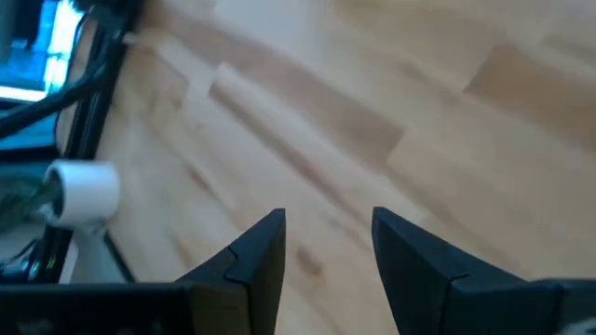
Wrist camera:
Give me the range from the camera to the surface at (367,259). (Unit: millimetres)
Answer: Roughly 256 mm
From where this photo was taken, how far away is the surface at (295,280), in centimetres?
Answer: Roughly 30 cm
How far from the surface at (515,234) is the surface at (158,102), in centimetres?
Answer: Roughly 44 cm
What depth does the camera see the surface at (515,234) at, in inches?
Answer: Roughly 8 in
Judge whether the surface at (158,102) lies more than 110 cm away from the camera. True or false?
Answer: False
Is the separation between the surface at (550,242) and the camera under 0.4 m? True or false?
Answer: True
